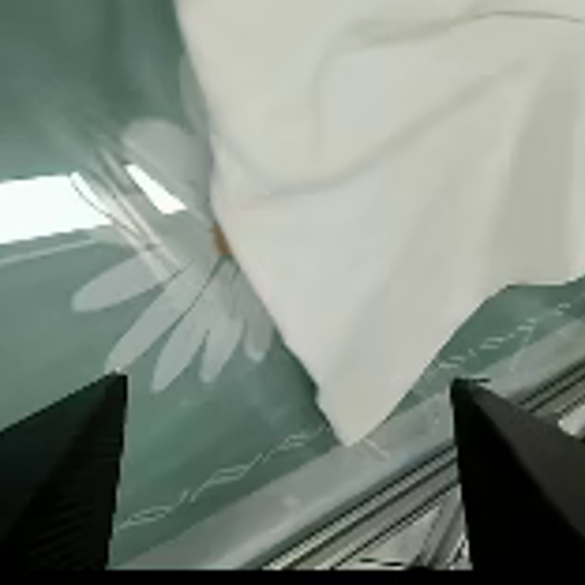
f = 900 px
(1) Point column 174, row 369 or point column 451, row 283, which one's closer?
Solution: Point column 174, row 369.
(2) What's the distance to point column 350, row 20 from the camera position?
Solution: About 22.4 centimeters.
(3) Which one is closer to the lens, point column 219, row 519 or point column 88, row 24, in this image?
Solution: Point column 88, row 24.
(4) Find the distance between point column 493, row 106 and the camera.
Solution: About 29.8 centimeters.
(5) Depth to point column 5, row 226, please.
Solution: About 18.3 centimeters.
